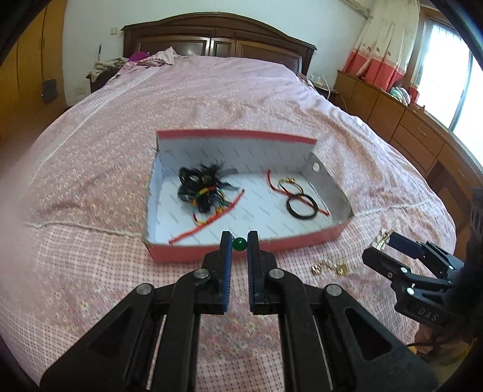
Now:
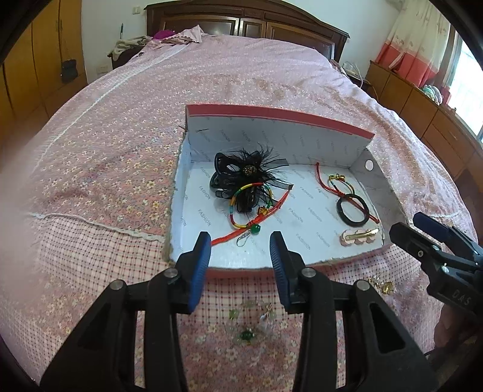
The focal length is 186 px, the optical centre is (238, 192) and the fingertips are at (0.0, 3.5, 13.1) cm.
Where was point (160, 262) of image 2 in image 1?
[140, 252]
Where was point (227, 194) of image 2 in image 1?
[190, 199]
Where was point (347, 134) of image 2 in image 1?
[291, 143]
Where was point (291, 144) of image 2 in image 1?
[242, 156]
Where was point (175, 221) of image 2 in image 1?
[151, 221]
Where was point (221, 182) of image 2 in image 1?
[185, 190]
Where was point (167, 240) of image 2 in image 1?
[144, 236]
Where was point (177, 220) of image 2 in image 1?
[153, 221]
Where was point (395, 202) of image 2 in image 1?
[340, 194]
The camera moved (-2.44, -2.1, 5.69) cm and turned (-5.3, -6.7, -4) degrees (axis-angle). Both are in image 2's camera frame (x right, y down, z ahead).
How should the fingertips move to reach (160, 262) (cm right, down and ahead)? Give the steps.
Same point in image 1: (140, 252)
Lens distortion: large, but it mostly cancels out here
With the camera's turn undone = (140, 252) rotated by (5.3, 6.7, 4) degrees = (165, 225)
Parallax in y = 225 - 262 = -37 px
Pixels from centre = 225 - 192 = 33 px
Depth = (focal length * move down - pixels from centre * move ahead) / parallax = (186 * (-2.1) - 33 * 5.69) / (-37) = (-390.6 - 187.77) / (-37) = -578.37 / (-37) = 15.6 cm
Right of the camera ≈ -7.4 cm
Down from the camera ≈ 6.6 cm
From the fingertips = (right, down, depth) - fingertips = (-7.4, 6.6, 15.6) - (0.0, 3.5, 13.1) = (-7.4, 3.1, 2.5) cm
Would the fingertips close on that exact spot? no
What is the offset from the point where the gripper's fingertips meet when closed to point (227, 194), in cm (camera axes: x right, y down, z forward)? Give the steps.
Same point in image 1: (190, 199)
Lens distortion: small
With the camera's turn undone = (190, 199) rotated by (5.3, 6.7, 4) degrees = (213, 179)
Parallax in y = 179 - 194 = -15 px
Pixels from centre = 179 - 192 = -13 px
Depth = (focal length * move down - pixels from centre * move ahead) / parallax = (186 * (-2.1) - (-13) * 5.69) / (-15) = (-390.6 - (-73.97)) / (-15) = -316.63 / (-15) = 21.1 cm
Right of the camera = (x - centre x) * depth / focal length = (227 - 238) * 21.1 / 186 = -1.2 cm
Down from the camera = (y - centre y) * depth / focal length = (194 - 192) * 21.1 / 186 = 0.2 cm
From the fingertips = (right, down, depth) - fingertips = (-1.2, 0.2, 21.1) - (0.0, 3.5, 13.1) = (-1.2, -3.3, 8.0) cm
Would the fingertips close on that exact spot? no
